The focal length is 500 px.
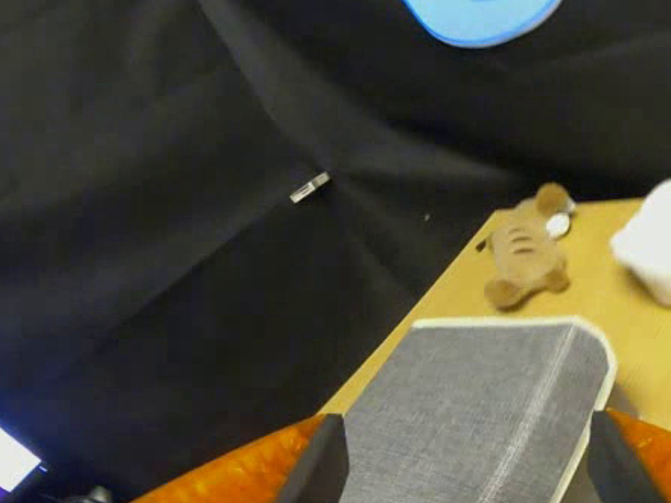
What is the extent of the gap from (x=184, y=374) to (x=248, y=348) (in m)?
0.173

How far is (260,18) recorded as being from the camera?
3.562 feet

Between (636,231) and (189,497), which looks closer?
(189,497)

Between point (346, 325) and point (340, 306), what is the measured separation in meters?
0.059

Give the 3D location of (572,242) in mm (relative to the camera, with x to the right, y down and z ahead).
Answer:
(374, -14, 728)

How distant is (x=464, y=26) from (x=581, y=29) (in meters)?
0.210

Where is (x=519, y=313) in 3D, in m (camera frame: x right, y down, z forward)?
(0.263, 0.107, 0.686)

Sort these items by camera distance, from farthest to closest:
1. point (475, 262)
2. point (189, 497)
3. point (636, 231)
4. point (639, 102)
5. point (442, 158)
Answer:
1. point (442, 158)
2. point (475, 262)
3. point (639, 102)
4. point (636, 231)
5. point (189, 497)

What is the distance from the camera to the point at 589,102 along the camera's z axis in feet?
2.254

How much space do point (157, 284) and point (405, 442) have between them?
876mm

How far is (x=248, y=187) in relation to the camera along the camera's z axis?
121.3 centimetres

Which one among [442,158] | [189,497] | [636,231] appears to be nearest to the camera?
[189,497]

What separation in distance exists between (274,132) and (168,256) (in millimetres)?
440

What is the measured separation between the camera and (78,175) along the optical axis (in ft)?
3.468

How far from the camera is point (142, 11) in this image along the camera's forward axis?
1136 millimetres

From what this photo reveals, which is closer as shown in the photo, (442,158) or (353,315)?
(442,158)

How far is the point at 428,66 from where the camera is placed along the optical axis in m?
0.864

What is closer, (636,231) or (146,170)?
(636,231)

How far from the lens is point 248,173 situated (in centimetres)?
121.7

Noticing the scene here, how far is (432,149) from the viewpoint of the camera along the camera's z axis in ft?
3.486

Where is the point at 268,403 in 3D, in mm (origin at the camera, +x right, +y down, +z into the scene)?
(-179, 419, 1165)

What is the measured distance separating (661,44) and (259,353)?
42.80 inches

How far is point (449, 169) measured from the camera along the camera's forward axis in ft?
3.501
